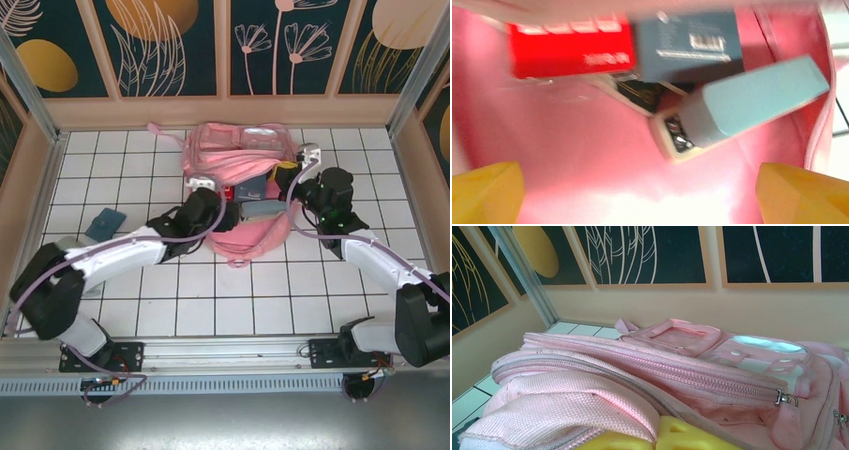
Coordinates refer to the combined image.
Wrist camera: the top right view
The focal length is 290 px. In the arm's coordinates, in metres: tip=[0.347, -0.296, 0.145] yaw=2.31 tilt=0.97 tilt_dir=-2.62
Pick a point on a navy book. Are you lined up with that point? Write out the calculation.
Navy book: pixel (689, 44)
Going straight down, the gripper lands at: (588, 197)
Error right in the picture ≈ 0.061 m
Error up in the picture ≈ 0.104 m
Picture right, in the arm's axes = (cos(yaw), sin(yaw)) = (cos(2.31), sin(2.31)) = (-0.674, 0.739)
Picture up, in the arm's axes = (-sin(yaw), cos(yaw)) = (-0.739, -0.674)
Move = error right · picture right + error up · picture up = 0.061 · (-0.674, 0.739) + 0.104 · (-0.739, -0.674) = (-0.118, -0.025) m
New position = tip + move = (0.347, -0.296) + (-0.118, -0.025) = (0.229, -0.321) m
Length of the move = √((-0.118)² + (-0.025)²) = 0.121 m
Lined up (within 0.02 m)? 0.121 ≥ 0.02, so no
